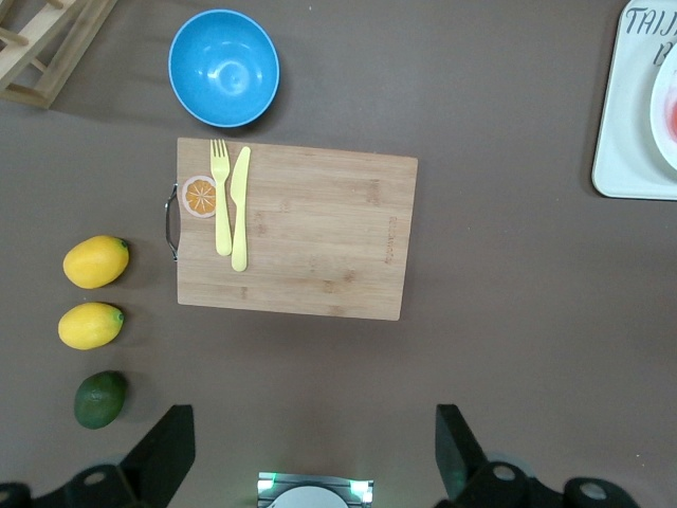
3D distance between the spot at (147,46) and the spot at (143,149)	0.134 m.
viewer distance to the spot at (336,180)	0.569 m.
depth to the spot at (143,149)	0.565 m.
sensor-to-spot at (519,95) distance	0.562 m.
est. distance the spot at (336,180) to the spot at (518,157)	0.261 m.
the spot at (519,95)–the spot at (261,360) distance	0.536 m.
